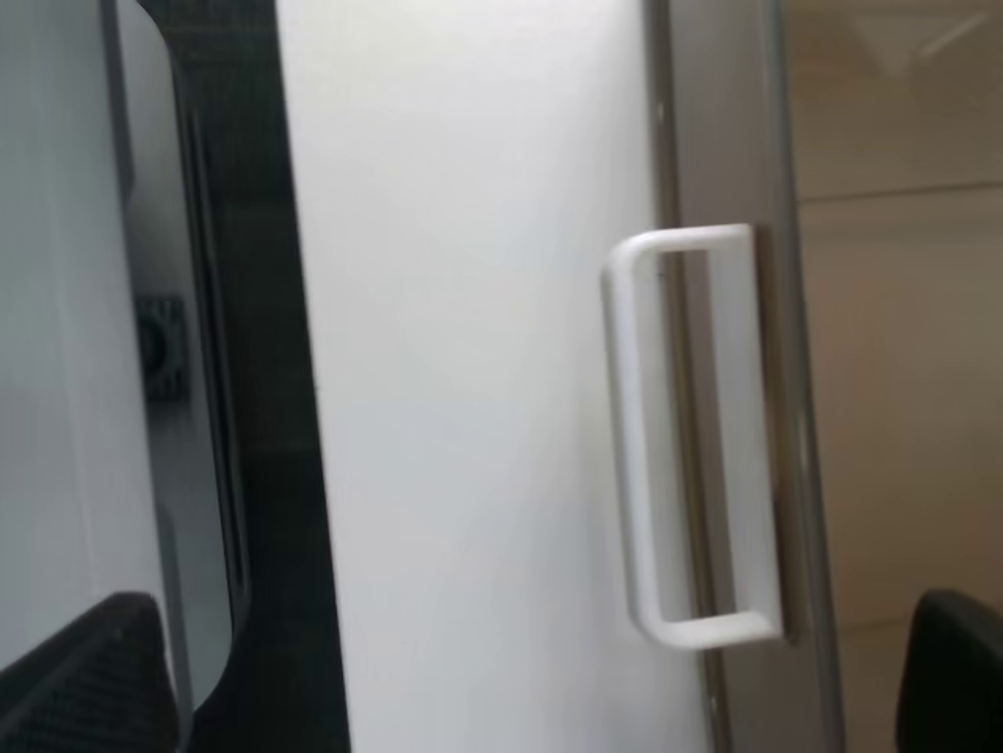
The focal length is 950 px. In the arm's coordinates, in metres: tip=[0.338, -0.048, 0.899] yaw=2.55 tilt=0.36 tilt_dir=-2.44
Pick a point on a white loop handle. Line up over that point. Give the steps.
White loop handle: pixel (690, 440)
Going straight down, the gripper lands at: (434, 450)
Offset right in the picture ~ 0.074 m
Offset up in the picture ~ 0.005 m
Picture right, in the arm's axes = (cos(yaw), sin(yaw)) = (cos(2.55), sin(2.55)) = (-0.830, 0.558)
Picture up, in the arm's axes = (-sin(yaw), cos(yaw)) = (-0.558, -0.830)
Move = offset right * picture right + offset up * picture up = 0.074 * (-0.830, 0.558) + 0.005 * (-0.558, -0.830) = (-0.064, 0.037) m
Target = tip + move = (0.338, -0.048) + (-0.064, 0.037) = (0.274, -0.011) m
Length of the move = sqrt((-0.064)**2 + 0.037**2) = 0.074 m
Lined up before moving (within 0.02 m)? 0.074 >= 0.02, so no
